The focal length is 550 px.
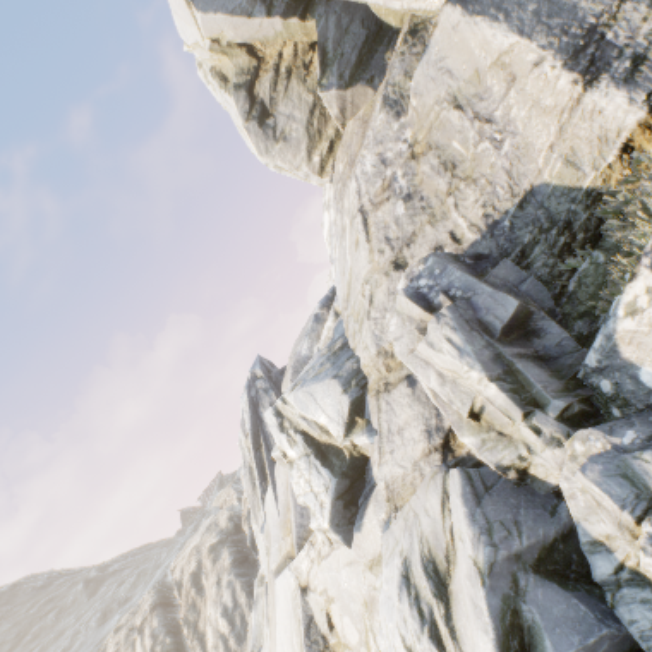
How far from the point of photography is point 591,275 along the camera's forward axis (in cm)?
886

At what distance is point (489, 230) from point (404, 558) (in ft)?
21.0

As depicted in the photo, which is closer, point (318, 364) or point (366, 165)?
point (366, 165)

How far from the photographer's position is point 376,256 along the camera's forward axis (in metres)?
13.9

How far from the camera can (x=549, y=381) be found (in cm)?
841

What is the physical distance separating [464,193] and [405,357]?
11.9 ft

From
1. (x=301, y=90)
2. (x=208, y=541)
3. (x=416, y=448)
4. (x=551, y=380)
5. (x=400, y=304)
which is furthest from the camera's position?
(x=208, y=541)

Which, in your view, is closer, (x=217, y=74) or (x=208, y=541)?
(x=217, y=74)

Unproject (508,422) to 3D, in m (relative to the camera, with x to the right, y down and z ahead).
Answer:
(2.72, 1.53, 8.65)

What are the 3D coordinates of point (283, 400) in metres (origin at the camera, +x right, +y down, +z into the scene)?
(-1.36, 2.37, 16.74)

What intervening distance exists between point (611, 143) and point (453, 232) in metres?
3.43

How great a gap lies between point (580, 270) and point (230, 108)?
14693 mm

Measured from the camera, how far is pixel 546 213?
9757mm

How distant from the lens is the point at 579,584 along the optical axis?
25.4 ft

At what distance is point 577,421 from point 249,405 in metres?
16.6

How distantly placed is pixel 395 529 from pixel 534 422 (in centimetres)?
486

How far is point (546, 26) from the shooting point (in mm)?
9602

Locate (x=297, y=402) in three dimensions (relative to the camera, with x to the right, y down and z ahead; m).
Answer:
(-0.89, 2.29, 15.86)

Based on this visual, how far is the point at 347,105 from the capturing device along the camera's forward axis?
16.6 meters

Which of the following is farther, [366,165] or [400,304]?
[366,165]

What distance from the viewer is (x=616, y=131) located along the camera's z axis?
27.6 feet

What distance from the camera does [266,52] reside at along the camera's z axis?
17808mm

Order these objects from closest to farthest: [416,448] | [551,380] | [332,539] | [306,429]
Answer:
[551,380]
[416,448]
[332,539]
[306,429]
